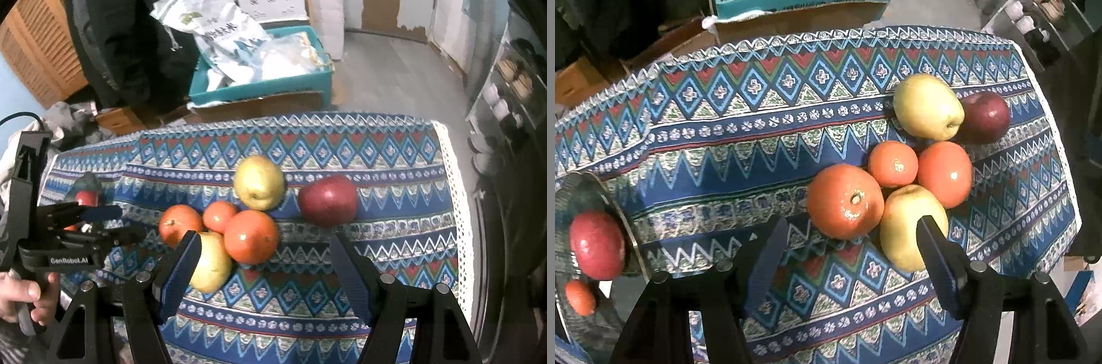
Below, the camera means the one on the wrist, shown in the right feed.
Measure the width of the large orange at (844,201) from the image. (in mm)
61 millimetres
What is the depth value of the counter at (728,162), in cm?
20 centimetres
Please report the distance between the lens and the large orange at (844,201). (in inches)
7 inches
